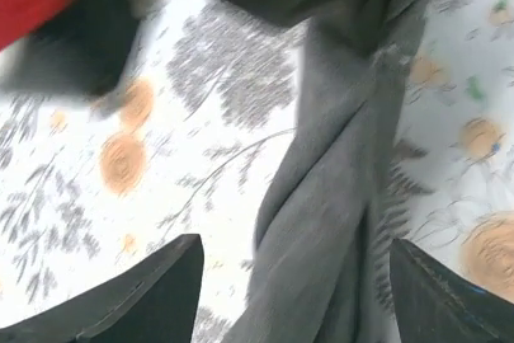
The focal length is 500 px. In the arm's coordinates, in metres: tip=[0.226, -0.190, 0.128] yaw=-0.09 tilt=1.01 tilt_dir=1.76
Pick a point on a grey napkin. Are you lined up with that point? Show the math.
Grey napkin: at (310, 322)
Going straight down, the gripper lands at: (376, 239)
Error right in the image ≈ -0.017 m
Error up in the image ≈ -0.033 m
Image right, in the arm's axes = (cos(yaw), sin(yaw)) = (cos(-0.09), sin(-0.09)) = (0.996, -0.090)
Image up, in the arm's axes = (-sin(yaw), cos(yaw)) = (0.090, 0.996)
Move = error right × image right + error up × image up = -0.017 × (0.996, -0.090) + (-0.033) × (0.090, 0.996) = (-0.020, -0.031) m
Goal = tip + move = (0.226, -0.190) + (-0.020, -0.031) = (0.206, -0.221) m
Length of the move = √((-0.020)² + (-0.031)²) = 0.037 m
Lined up (within 0.02 m)? 0.037 ≥ 0.02, so no
